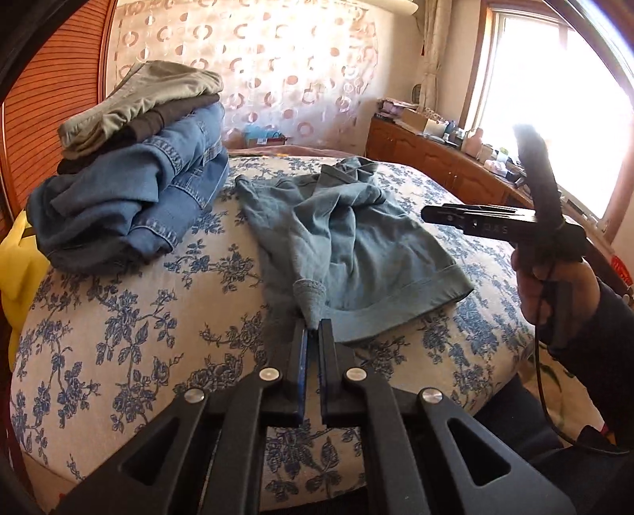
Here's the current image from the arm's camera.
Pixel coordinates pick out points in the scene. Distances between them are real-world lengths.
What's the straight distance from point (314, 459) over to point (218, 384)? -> 2.8in
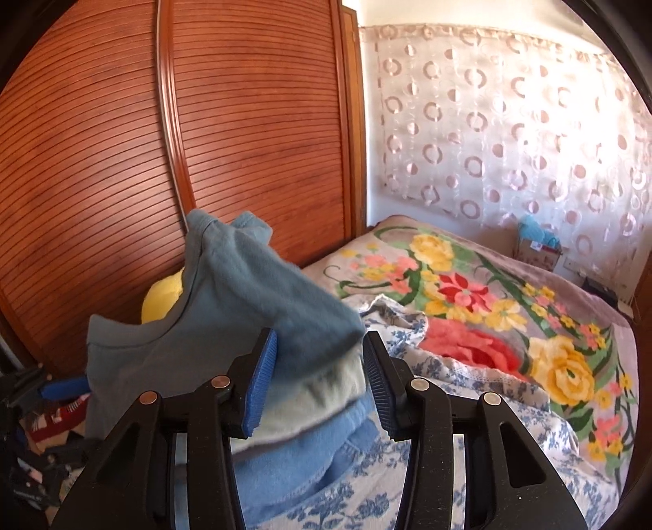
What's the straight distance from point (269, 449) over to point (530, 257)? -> 64.8in
